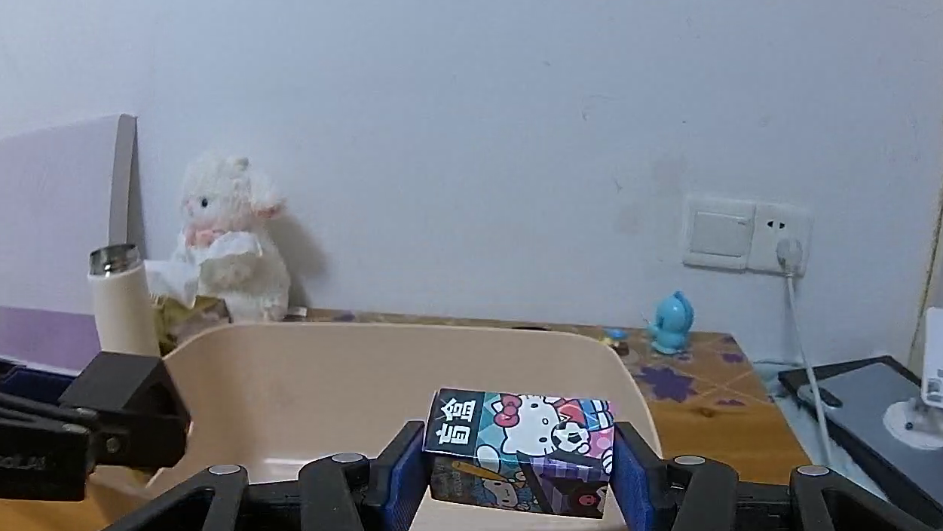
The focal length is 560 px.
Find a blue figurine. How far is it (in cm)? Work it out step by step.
Location: (672, 322)
Opposite edges: (662, 353), (679, 291)
Size in the image = √((679 - 662)² + (353 - 291)²) = 64 px
Real size ≈ 7.5 cm
Depth = focal length × real size / size in the image = 560 × 7.5 / 64 = 65.6 cm
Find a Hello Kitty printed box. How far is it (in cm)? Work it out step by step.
Location: (500, 448)
Opposite edges: (513, 509), (522, 395)
Size in the image = √((522 - 513)² + (509 - 395)²) = 114 px
Real size ≈ 2.8 cm
Depth = focal length × real size / size in the image = 560 × 2.8 / 114 = 13.8 cm
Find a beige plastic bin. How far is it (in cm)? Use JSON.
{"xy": [274, 397], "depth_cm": 38.9}
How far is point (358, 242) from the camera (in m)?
0.702
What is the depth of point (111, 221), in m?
0.632
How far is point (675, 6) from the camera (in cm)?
58.3
